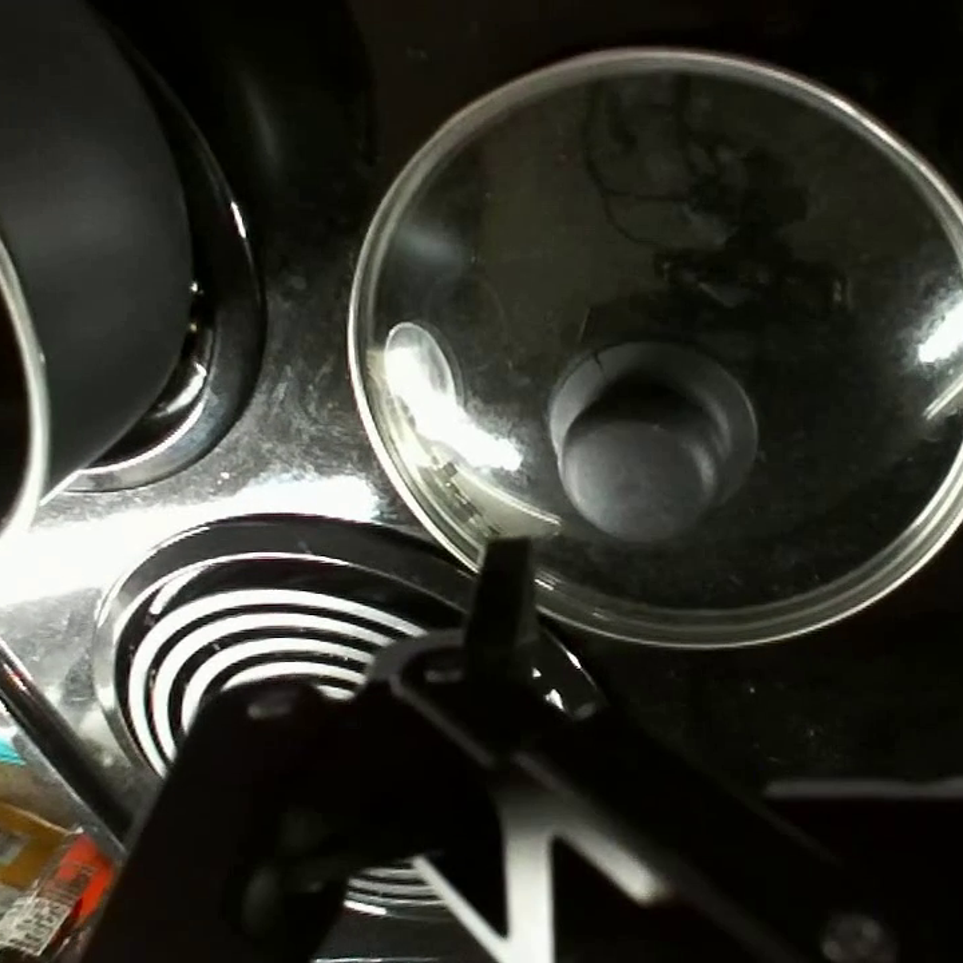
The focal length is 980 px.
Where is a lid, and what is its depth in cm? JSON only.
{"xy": [726, 432], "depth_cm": 25.5}
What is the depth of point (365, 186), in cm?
29.1
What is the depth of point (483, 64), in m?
0.27
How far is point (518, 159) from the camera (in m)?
0.27
